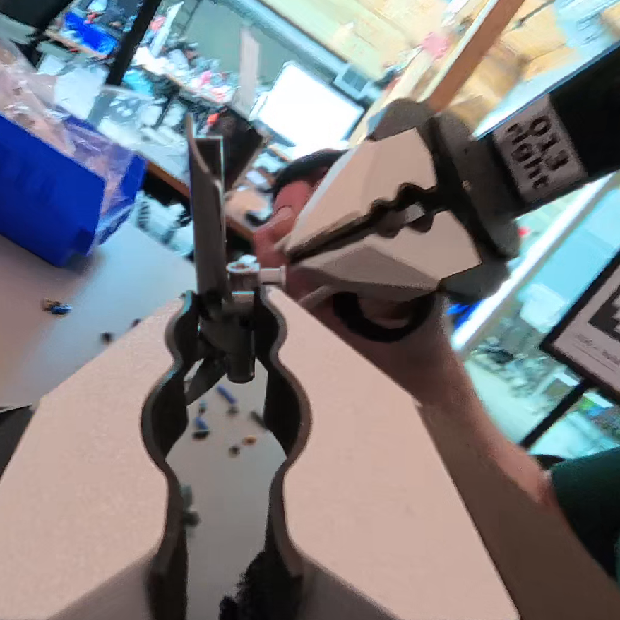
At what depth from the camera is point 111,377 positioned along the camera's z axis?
0.096 meters

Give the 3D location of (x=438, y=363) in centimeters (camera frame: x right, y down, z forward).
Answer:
(6.8, 3.1, 32.5)

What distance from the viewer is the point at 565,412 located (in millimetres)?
1191

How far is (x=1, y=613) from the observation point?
5.7cm

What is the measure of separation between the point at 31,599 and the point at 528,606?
5.7 cm

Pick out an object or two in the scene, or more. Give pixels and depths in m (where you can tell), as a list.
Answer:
- small light grey pin [271, 275]
- small dark grey lego sub-assembly [206, 212]: 0.128 m

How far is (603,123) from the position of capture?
0.255m

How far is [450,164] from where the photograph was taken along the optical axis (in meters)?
0.255

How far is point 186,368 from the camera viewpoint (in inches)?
4.54

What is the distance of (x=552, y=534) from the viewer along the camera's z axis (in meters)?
0.076

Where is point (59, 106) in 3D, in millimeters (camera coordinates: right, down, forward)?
(-288, -229, 632)

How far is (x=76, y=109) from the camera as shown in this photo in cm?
76.3
